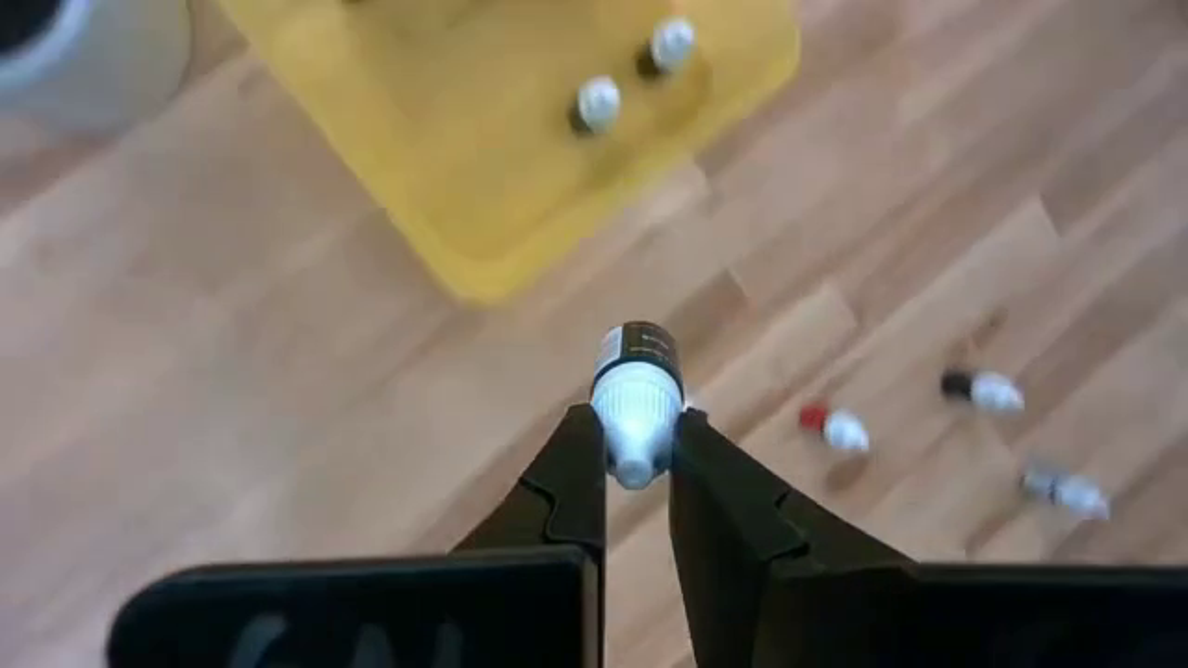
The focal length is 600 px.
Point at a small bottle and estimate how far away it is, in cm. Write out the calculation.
Position in the image: (839, 427)
Edges: (800, 417), (868, 438)
Size in pixels = sqrt((868 - 800)^2 + (438 - 417)^2) = 71 px
True size: about 4.1 cm
Distance = focal length * true size / size in pixels = 600 * 4.1 / 71 = 34.6 cm
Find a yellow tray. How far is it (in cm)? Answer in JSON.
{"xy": [435, 82], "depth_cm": 28.6}
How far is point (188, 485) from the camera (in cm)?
28.6
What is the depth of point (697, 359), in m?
0.337
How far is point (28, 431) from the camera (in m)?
0.268
